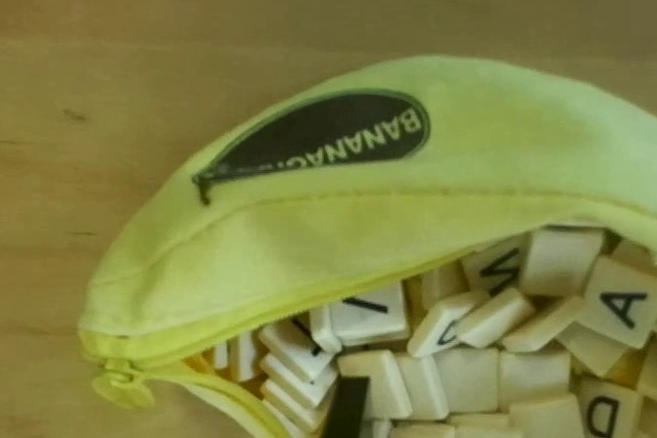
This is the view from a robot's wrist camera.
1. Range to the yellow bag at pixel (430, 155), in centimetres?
14.8 centimetres
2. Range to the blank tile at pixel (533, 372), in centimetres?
18.7 centimetres
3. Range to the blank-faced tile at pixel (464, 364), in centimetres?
18.6 centimetres
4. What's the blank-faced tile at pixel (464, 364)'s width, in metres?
0.015 metres
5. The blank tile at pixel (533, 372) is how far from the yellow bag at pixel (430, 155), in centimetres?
6.8 centimetres
